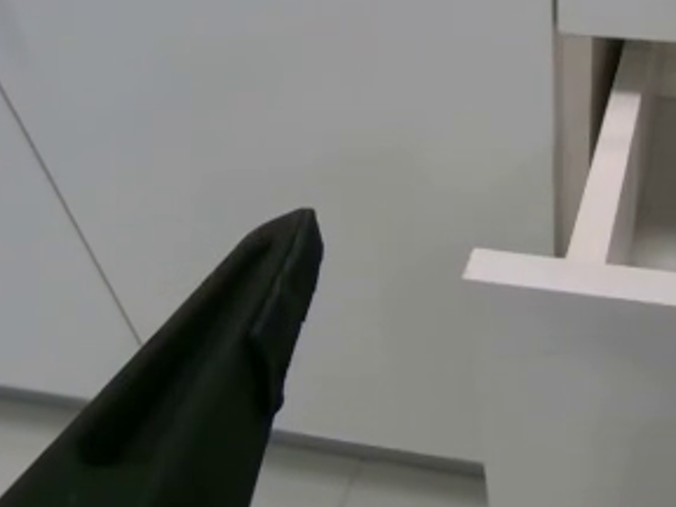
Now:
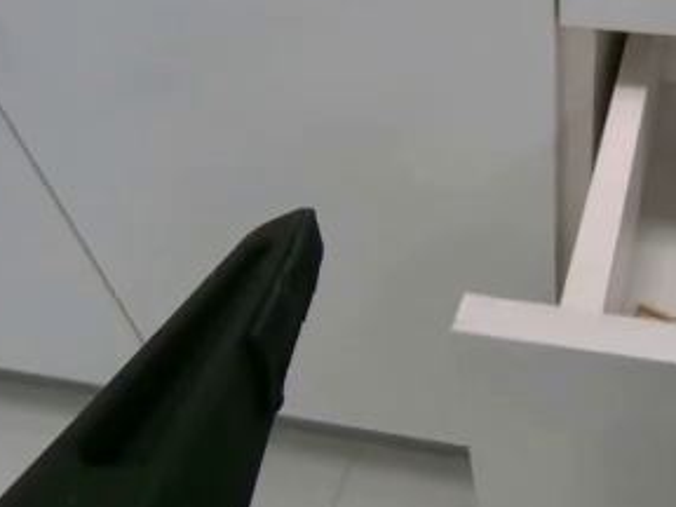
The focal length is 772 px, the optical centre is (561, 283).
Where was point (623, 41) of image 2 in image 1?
[619, 51]
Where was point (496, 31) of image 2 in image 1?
[498, 38]
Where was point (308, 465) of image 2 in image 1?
[308, 484]
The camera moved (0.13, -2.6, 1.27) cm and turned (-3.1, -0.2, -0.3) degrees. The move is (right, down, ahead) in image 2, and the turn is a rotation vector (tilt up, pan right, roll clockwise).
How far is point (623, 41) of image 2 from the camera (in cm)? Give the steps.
In image 1: (619, 51)
Lens distortion: small
With the camera's turn undone = (619, 51) rotated by (3.1, 0.2, 0.3) degrees = (624, 5)
Shift in y = 5 − 41 = -36 px
Pixels from centre = 5 − 283 = -278 px
Depth = (focal length × move down − pixels from centre × move ahead) ÷ shift = (772 × (-2.6) − (-278) × 1.27) ÷ (-36) = (-2007.2 − (-353.06)) ÷ (-36) = -1654.14 ÷ (-36) = 45.9 cm
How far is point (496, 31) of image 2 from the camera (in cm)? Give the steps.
In image 1: (498, 38)
Lens distortion: small
With the camera's turn undone = (498, 38) rotated by (3.1, 0.2, 0.3) degrees = (501, -9)
Shift in y = -9 − 31 = -40 px
Pixels from centre = -9 − 283 = -292 px
Depth = (focal length × move down − pixels from centre × move ahead) ÷ shift = (772 × (-2.6) − (-292) × 1.27) ÷ (-40) = (-2007.2 − (-370.84)) ÷ (-40) = -1636.36 ÷ (-40) = 40.9 cm
